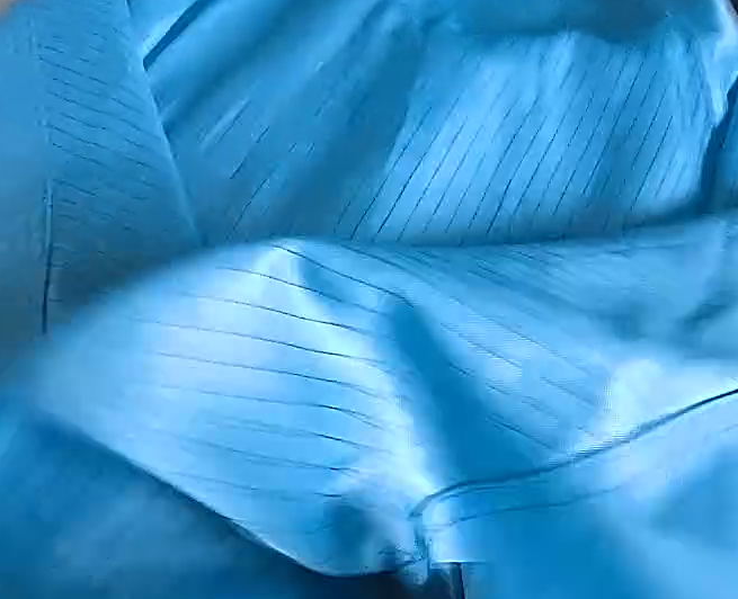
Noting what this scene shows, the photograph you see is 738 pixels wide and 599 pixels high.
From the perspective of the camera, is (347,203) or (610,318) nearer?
(610,318)

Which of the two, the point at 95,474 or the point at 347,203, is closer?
the point at 95,474

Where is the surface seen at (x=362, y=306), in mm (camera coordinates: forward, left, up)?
(127, 1, -1)

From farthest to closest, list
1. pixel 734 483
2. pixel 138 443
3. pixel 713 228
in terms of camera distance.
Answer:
pixel 713 228
pixel 734 483
pixel 138 443

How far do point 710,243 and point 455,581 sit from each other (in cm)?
10.8

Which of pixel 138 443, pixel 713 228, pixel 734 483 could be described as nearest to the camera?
pixel 138 443

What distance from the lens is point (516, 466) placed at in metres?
0.128

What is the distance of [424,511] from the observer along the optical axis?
0.402 ft

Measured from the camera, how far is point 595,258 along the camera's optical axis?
153 millimetres

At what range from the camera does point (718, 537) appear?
0.130 m

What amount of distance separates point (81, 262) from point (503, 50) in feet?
0.463

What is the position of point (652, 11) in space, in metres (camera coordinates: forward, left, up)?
(0.235, -0.104, 0.114)

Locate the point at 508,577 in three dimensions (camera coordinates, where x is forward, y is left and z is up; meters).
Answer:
(0.122, -0.026, -0.052)

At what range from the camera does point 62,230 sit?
175 mm

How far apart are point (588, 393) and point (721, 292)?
5.5 cm

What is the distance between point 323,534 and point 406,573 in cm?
1.6

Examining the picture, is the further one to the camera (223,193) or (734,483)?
(223,193)

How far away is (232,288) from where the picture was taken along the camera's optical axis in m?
0.120

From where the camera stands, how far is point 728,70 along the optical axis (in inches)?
8.63

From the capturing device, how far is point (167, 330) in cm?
11.6

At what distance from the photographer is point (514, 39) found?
214mm

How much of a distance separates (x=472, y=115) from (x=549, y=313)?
0.274 feet

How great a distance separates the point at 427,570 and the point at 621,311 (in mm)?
70
